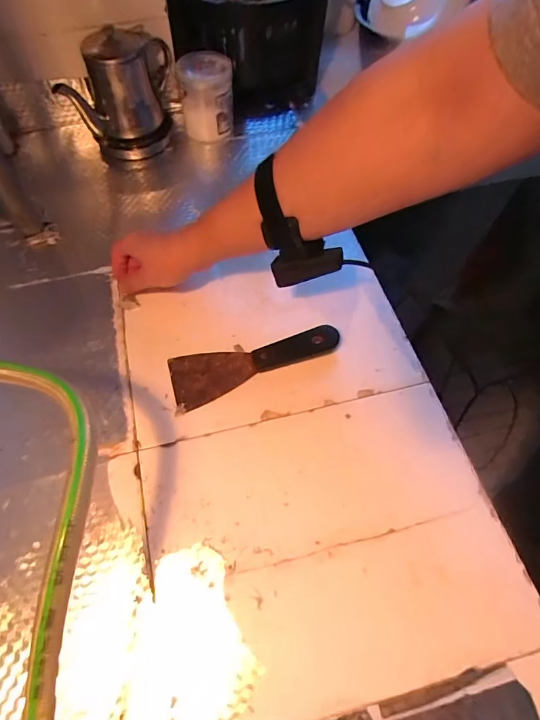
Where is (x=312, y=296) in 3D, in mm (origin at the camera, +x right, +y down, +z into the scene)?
(53, -82, 515)

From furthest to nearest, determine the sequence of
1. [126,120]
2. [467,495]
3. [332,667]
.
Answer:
[126,120]
[467,495]
[332,667]

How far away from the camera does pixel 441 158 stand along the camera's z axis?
26.9 centimetres

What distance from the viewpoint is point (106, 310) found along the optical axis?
0.48m

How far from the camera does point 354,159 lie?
29.9 centimetres

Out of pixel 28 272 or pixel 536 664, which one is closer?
pixel 536 664

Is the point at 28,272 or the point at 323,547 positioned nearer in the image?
the point at 323,547

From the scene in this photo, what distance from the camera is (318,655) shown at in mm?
329

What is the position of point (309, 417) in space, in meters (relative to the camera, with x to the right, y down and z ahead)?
(0.042, 0.062, 0.432)

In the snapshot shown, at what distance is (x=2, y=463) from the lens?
388mm

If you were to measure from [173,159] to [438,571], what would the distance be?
65.4cm

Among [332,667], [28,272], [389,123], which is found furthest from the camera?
[28,272]

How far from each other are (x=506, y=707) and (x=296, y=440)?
0.27 metres

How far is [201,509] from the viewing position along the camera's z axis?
0.38 m

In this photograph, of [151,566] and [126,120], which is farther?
[126,120]

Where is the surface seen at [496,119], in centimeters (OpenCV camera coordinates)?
(12.9, -13.8, 23.6)

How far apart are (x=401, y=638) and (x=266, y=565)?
0.413 ft

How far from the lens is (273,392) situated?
44.2cm

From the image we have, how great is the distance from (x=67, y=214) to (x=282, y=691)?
61.0 centimetres

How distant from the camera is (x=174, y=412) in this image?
1.387ft

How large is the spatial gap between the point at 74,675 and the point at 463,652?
1.359 ft

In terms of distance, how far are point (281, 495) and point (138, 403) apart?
0.18m

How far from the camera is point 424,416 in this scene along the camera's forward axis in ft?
1.43
